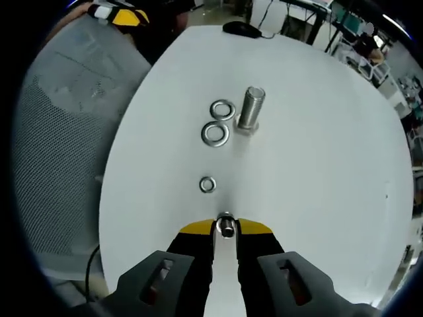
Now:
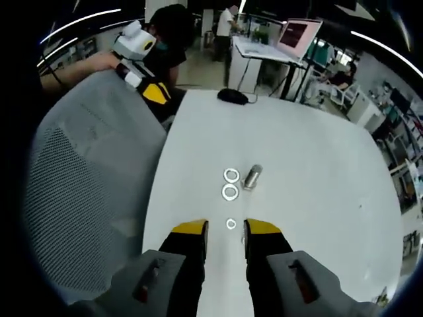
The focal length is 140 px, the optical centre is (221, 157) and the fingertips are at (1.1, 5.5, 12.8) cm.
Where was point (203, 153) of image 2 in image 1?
[189, 82]
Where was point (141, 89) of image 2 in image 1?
[111, 18]
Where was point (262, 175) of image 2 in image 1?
[264, 109]
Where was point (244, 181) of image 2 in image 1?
[239, 118]
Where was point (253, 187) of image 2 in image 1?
[252, 130]
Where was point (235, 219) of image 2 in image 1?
[217, 178]
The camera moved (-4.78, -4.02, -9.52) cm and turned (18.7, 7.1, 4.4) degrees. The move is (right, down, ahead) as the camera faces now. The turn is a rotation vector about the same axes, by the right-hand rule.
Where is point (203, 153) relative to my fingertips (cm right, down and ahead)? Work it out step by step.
Same point in image 1: (189, 82)
Lens distortion: too large to triangulate
Depth by eye: about 32.9 cm
Right of the camera = (x - centre x) * depth / focal length = (203 - 221) * 32.9 / 140 = -4.2 cm
Down from the camera = (y - centre y) * depth / focal length = (153 - 157) * 32.9 / 140 = -0.9 cm
Offset = (right, down, depth) - fingertips = (-4.2, -0.9, 32.9) - (1.1, 5.5, 12.8) = (-5.3, -6.4, 20.1) cm
Is that point where the fingertips would close? no
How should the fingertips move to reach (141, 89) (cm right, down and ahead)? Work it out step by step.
Same point in image 1: (111, 18)
Lens distortion: too large to triangulate
Depth by eye: about 21.1 cm
Right of the camera: about -15.0 cm
Down from the camera: about -13.0 cm
Offset = (right, down, depth) - fingertips = (-15.0, -13.0, 21.1) - (1.1, 5.5, 12.8) = (-16.1, -18.5, 8.3) cm
Is that point where the fingertips would close? no
